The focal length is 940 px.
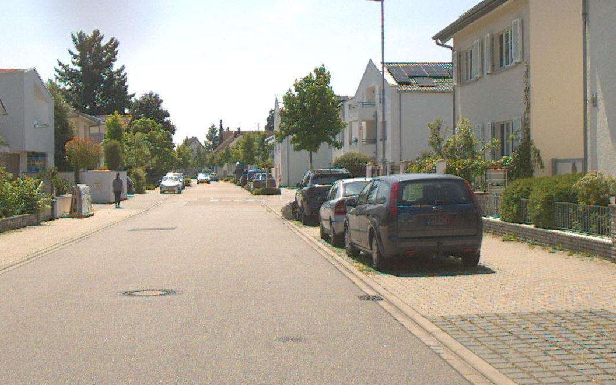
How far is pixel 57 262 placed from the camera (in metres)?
18.4

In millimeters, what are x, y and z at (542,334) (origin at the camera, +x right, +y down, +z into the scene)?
(2288, 1327, 9372)

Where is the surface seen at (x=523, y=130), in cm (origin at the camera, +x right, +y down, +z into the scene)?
(665, -183, 2944)

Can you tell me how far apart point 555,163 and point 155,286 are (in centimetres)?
1824

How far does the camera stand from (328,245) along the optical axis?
2248 centimetres

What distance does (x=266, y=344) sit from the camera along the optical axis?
9.01 metres

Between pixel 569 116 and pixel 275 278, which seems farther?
pixel 569 116

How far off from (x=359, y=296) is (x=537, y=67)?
1807cm

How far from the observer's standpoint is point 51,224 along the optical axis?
32.0 meters

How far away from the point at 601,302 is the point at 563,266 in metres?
4.31

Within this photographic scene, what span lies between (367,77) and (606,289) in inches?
2607

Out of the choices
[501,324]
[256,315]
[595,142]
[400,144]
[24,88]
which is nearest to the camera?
[501,324]

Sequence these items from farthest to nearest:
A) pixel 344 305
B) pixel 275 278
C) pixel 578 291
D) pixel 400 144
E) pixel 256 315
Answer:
1. pixel 400 144
2. pixel 275 278
3. pixel 578 291
4. pixel 344 305
5. pixel 256 315

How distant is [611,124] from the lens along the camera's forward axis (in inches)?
926

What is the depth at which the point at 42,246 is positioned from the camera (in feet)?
73.5

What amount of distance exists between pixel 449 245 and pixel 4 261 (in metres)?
9.06

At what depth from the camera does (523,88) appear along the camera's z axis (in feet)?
97.4

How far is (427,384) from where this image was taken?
733cm

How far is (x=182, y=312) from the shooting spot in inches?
430

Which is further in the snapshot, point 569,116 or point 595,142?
point 569,116

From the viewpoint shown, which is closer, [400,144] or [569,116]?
[569,116]

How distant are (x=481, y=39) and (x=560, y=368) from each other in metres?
27.6

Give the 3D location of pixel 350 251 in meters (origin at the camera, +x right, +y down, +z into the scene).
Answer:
(0.81, 1.08, 18.15)
